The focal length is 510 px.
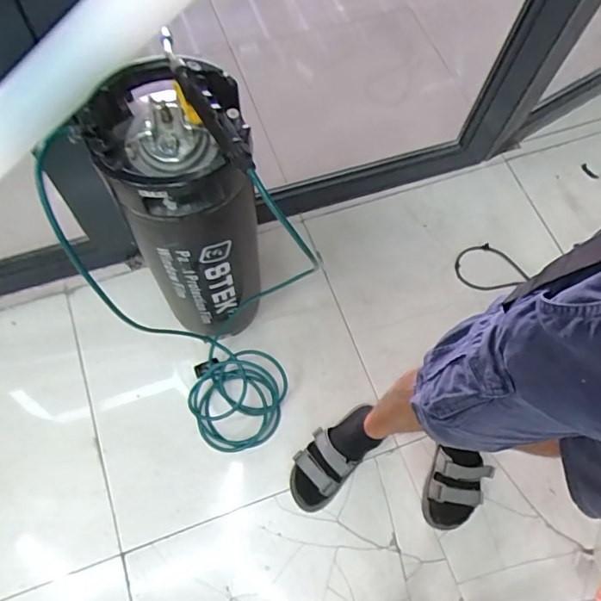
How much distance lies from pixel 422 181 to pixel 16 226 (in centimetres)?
98.6

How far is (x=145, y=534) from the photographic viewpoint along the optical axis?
101.9 cm

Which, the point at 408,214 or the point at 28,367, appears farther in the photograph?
the point at 408,214

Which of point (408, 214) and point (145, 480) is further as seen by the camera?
point (408, 214)

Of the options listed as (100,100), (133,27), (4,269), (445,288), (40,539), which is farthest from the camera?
(445,288)

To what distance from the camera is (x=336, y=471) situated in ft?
3.316

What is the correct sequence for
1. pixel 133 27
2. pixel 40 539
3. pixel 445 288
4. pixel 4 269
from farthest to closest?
pixel 445 288, pixel 4 269, pixel 40 539, pixel 133 27

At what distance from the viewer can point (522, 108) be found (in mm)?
1252

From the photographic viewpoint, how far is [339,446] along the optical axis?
1.026 meters

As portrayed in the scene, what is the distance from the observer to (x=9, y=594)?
3.223 ft

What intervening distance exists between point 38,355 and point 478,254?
1.093 meters

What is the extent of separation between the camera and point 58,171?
917 millimetres

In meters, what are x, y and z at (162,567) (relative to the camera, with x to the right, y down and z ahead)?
(-0.271, 0.524, 1.002)

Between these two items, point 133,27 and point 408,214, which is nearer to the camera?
point 133,27

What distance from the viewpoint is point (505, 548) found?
104.0cm

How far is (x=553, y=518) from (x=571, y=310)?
0.849 metres

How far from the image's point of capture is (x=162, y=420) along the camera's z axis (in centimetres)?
112.8

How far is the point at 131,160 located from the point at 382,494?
2.668 ft

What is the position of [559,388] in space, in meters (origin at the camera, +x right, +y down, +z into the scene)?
(0.230, 0.079, 0.455)

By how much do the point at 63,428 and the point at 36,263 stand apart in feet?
1.222

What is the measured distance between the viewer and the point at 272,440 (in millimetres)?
1099

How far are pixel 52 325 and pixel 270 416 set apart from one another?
21.82 inches

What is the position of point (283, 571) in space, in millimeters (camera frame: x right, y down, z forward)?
(-33, 535, 1010)
